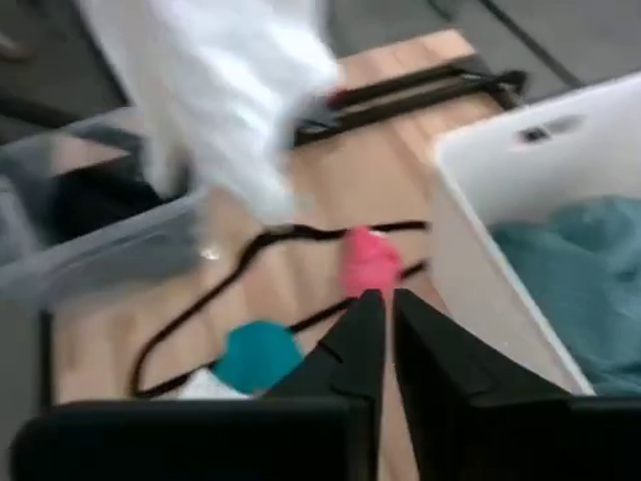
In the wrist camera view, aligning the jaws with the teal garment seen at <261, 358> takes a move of 119 mm to the left and 247 mm down.
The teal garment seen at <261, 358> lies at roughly 491 mm from the camera.
